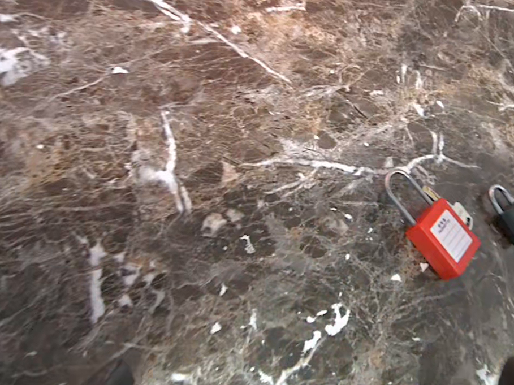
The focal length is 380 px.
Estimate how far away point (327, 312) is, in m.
0.250
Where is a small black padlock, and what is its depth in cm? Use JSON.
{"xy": [512, 219], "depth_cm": 33.8}
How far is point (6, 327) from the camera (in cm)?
18.7
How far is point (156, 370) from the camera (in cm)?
20.3
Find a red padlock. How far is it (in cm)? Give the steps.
Pixel: (437, 233)
Opposite edges: (407, 237), (449, 203)
Apparent size = sqrt((449 - 407)**2 + (237 - 203)**2) = 54 px
Physical size ~ 4.3 cm
Distance = focal length * physical size / apparent size = 380 * 4.3 / 54 = 30.3 cm
